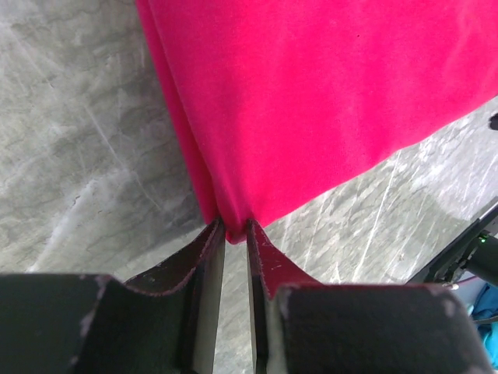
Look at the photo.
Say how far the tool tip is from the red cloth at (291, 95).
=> 6.7 centimeters
